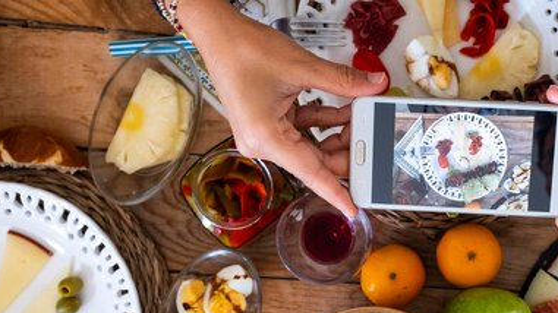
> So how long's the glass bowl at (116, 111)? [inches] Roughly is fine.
about 6 in
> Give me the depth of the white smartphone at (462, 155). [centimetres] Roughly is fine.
about 97 cm
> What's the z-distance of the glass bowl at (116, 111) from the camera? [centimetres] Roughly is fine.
about 109 cm
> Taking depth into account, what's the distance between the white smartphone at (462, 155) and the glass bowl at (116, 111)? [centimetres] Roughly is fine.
about 32 cm
